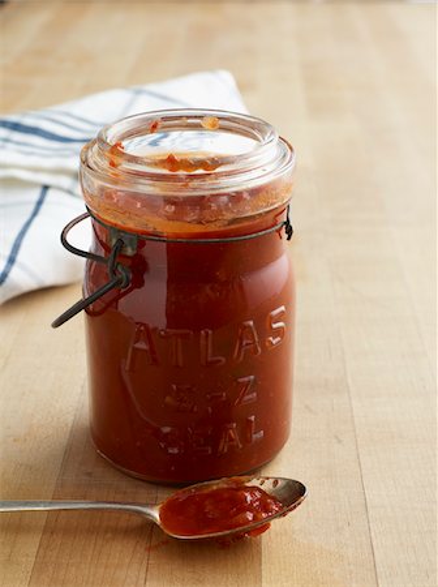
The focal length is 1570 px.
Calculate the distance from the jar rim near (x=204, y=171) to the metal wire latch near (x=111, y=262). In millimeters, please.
Around 48 mm, point to point.
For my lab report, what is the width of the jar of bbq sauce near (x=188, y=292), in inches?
I'd estimate 3.1 in.
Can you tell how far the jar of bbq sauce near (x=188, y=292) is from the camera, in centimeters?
About 58.4 cm.
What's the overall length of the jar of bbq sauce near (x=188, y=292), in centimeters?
around 14.0 cm
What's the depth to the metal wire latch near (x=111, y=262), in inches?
23.0 in from the camera.
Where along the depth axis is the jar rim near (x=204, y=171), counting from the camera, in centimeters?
Depth: 57.8 cm.
